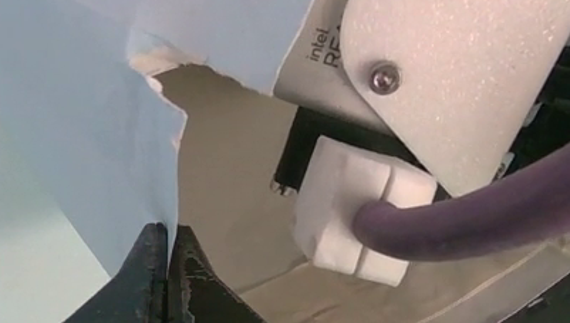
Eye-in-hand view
Given 4 centimetres, is the spot at pixel <431, 144> nearer the camera than that? Answer yes or no.
No.
I'd like the distance from the camera to the spot at pixel <121, 315>.
About 8.7 centimetres.
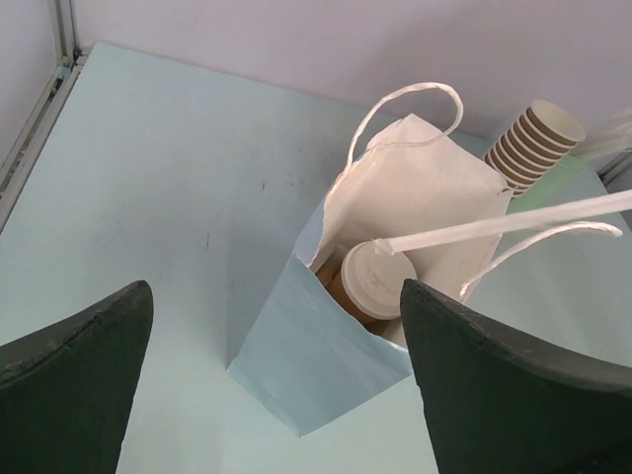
Given 20 centimetres, is the spot at pixel <126, 397> nearer the camera than that? Answer yes or no.
Yes.
I'd like the distance from the camera to the spot at pixel <120, 330>.
About 11.4 centimetres.
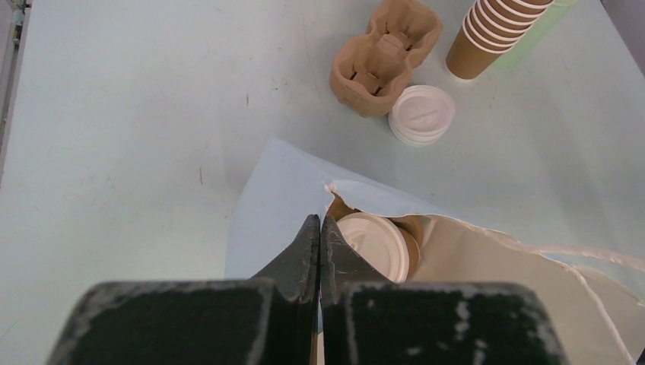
Given 150 centimetres, is the spot at pixel <617, 23> nearer the camera than that? Answer yes or no.
Yes.
I'd like the distance from the camera to the spot at pixel <173, 322>.
About 3.1 centimetres.
